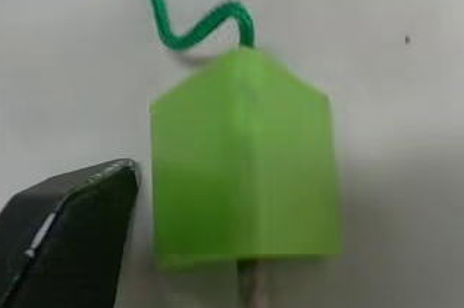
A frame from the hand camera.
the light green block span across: 3.1 centimeters
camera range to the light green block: 8.1 centimeters
